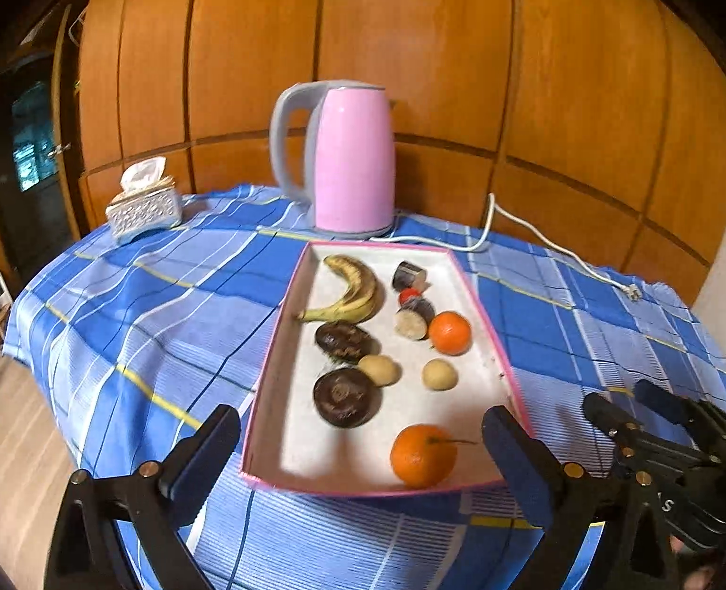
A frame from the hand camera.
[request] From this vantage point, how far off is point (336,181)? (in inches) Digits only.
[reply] 15
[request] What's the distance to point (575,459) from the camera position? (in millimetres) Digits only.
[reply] 163
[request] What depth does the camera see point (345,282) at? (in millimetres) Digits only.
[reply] 343
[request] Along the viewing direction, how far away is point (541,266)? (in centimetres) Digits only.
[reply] 45
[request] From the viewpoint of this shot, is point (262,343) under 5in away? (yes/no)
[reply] No.
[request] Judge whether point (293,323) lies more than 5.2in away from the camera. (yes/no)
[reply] Yes.
